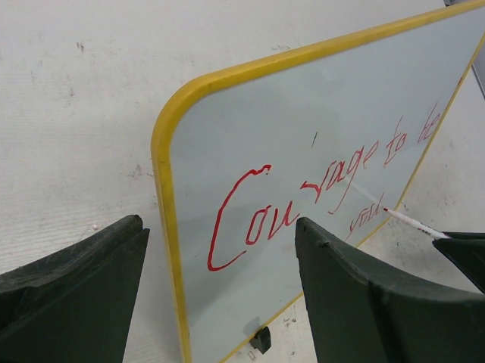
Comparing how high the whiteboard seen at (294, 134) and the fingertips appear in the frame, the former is higher.
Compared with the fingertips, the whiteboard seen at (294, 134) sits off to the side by 0.04 m right.
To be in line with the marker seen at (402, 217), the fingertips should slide 0.23 m right.
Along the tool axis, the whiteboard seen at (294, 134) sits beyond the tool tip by 0.06 m.
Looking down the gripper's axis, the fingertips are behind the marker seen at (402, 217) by 0.16 m.
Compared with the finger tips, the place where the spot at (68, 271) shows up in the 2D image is lower.
